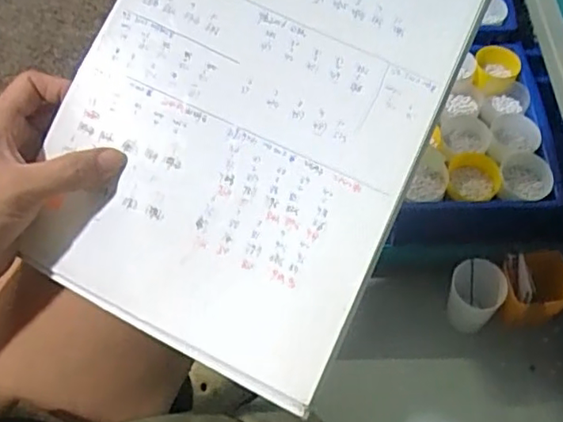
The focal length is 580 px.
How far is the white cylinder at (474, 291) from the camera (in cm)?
73.5
